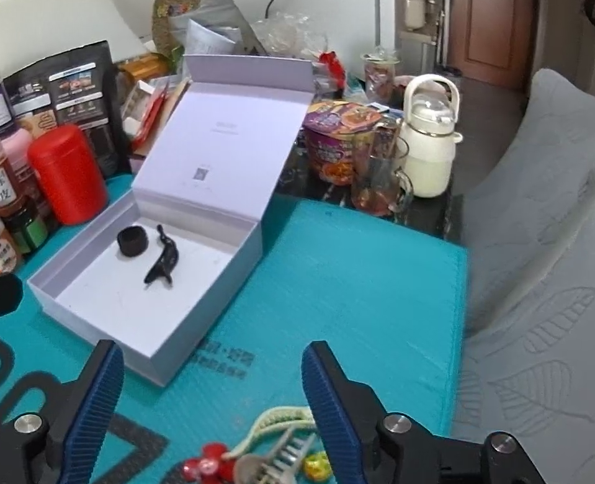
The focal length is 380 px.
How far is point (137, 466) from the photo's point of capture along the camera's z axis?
29.4 centimetres

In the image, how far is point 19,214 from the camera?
1.562 feet

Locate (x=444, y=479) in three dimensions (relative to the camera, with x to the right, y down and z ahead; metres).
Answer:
(0.036, 0.052, 0.070)

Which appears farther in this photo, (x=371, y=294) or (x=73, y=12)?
(x=73, y=12)

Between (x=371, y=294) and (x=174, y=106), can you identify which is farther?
(x=174, y=106)

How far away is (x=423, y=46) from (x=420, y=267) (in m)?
1.426

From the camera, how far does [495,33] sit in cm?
298.0

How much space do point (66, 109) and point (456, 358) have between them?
26.94 inches

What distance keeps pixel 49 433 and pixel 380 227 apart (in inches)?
19.80

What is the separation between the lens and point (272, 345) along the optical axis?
0.407 m

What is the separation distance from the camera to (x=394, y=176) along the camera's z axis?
0.532m

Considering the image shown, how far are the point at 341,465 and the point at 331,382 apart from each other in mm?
23

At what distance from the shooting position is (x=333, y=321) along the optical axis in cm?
43.0

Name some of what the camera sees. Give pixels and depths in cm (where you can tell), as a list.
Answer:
- red flower clip (207, 469): 28.1 cm
- black ring (133, 241)
- open lilac box (196, 326): 39.4 cm

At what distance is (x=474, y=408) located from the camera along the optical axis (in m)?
0.437

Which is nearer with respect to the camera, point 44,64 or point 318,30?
point 44,64

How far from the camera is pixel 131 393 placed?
0.354 m

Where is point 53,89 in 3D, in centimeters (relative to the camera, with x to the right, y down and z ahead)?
(-39.9, -26.8, 51.3)
